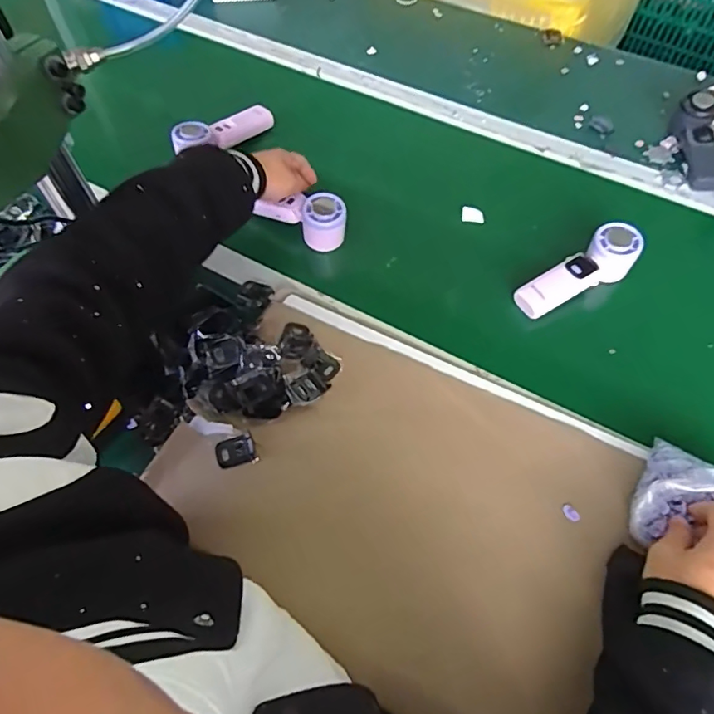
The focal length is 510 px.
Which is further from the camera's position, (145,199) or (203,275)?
(203,275)

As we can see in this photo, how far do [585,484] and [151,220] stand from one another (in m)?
0.477

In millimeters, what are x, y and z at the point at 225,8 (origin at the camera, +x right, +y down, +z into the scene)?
(-264, -697, 1017)

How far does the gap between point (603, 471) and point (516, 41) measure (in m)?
0.810

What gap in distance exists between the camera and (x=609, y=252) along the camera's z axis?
61.5 centimetres

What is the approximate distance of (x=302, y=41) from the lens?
953 millimetres

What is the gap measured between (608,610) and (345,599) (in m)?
0.227

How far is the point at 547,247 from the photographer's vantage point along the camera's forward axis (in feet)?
2.349

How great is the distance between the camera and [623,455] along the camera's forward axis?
1.684ft

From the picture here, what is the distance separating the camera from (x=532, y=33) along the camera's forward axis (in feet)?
3.095

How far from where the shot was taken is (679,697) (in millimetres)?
334

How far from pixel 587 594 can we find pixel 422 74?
0.822m

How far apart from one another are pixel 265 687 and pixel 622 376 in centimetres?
85.8

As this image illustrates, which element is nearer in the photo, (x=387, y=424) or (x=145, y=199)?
(x=145, y=199)

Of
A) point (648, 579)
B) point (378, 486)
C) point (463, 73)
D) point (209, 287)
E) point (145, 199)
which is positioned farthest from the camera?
point (463, 73)

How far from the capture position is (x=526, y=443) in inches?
20.62

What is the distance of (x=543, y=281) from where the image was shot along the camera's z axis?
621 mm

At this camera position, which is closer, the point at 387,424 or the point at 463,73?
the point at 387,424

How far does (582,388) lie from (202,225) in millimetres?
781

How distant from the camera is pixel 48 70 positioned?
0.431 meters

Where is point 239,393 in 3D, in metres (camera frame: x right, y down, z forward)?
(-0.123, 0.039, 0.531)

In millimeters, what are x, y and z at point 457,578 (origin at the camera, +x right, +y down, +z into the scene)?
(94, 208, 478)

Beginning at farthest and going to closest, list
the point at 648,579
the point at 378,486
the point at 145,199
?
the point at 378,486 → the point at 145,199 → the point at 648,579
